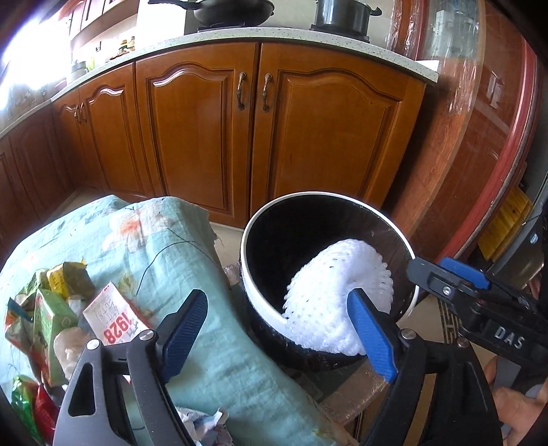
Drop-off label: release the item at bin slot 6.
<question>Estimate the camera's range to the point at <110, 234>.</question>
<answer>0.223 m</answer>
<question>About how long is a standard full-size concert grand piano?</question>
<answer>About 2.7 metres (9 feet)</answer>
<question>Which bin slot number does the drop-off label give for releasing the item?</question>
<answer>The label says to release the item at bin slot 6.</answer>
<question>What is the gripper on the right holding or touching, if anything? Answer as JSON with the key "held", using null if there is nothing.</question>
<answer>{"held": "white fluffy item"}</answer>
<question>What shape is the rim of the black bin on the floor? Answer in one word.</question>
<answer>Round</answer>
<question>Could you estimate how much farther the point at <108, 222> is from the camera than the point at <220, 409>?</question>
<answer>0.125 m</answer>
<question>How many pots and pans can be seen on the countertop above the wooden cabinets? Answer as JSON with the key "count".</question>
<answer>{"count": 2}</answer>
<question>Who's farther from the camera here, the point at <277, 274> or the point at <356, 75>?</question>
<answer>The point at <356, 75></answer>
<question>Say how much deeper the point at <421, 232> sits than the teal flowered cloth at <164, 247>.</question>
<answer>0.278 m</answer>
